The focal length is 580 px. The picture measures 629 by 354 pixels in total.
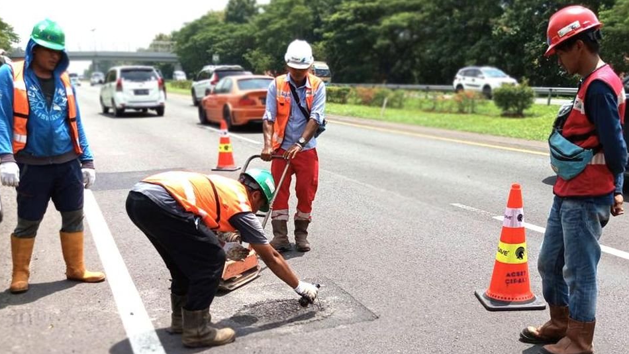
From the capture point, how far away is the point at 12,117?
13.1ft

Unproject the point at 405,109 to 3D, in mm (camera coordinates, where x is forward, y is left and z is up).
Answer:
(26094, -4075, 3006)

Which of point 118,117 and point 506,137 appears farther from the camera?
point 118,117

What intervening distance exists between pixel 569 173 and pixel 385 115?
65.1 feet

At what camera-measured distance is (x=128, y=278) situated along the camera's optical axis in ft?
15.4

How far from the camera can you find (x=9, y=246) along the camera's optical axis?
4.20 meters

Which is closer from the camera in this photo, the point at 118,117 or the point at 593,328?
the point at 593,328

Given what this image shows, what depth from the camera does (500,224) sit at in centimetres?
648

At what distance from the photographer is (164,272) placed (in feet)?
15.9

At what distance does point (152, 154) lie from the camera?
11818 mm

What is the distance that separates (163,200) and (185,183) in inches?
6.3

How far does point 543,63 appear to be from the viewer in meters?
8.98

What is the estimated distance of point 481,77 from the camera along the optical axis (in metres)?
30.5

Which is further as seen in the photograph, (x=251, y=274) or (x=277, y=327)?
(x=251, y=274)

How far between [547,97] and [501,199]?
513 inches

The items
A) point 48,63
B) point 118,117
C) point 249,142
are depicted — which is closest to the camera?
point 48,63

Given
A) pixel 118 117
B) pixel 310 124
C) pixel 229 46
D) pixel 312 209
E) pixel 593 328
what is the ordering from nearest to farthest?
pixel 593 328, pixel 310 124, pixel 312 209, pixel 118 117, pixel 229 46

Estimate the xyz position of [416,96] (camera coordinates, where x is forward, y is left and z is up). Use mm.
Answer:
(29161, -5118, 4022)

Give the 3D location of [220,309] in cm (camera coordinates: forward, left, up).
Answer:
(411, 66, -93)

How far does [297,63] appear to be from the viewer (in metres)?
5.35

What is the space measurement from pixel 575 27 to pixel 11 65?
11.5 ft

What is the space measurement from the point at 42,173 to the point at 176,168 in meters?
5.96

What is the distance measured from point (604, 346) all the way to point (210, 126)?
1513cm
